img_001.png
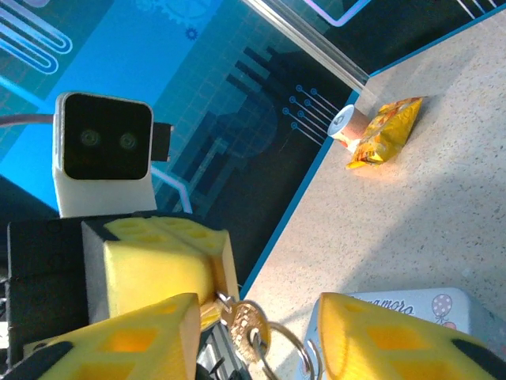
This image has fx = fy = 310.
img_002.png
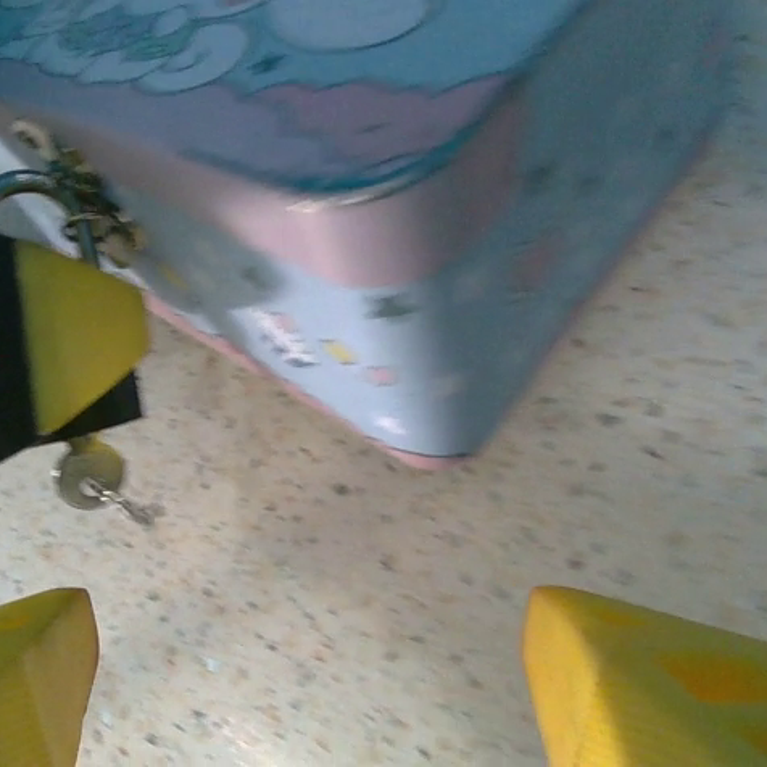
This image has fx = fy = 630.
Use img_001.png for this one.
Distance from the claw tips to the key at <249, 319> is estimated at 0.009 meters.
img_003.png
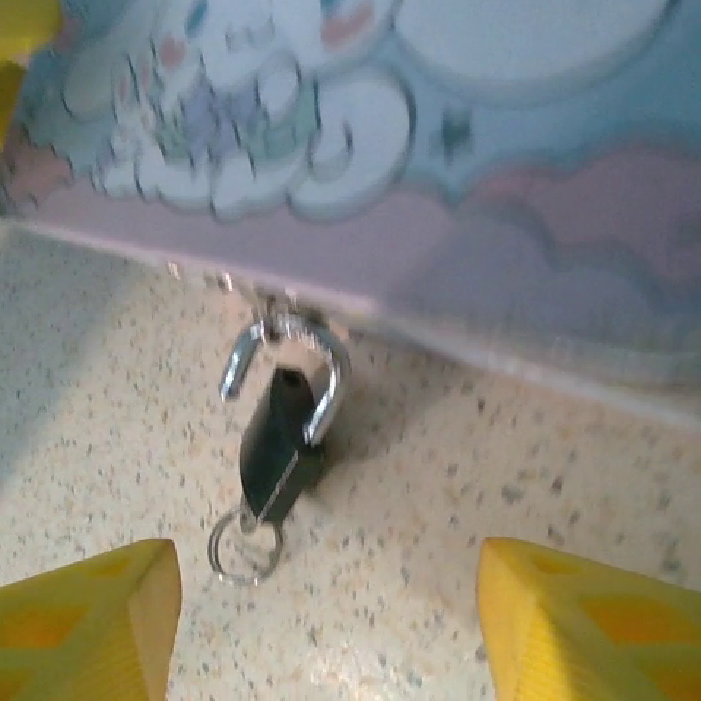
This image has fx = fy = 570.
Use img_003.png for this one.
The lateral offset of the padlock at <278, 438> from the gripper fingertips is 0.012 meters to the left.
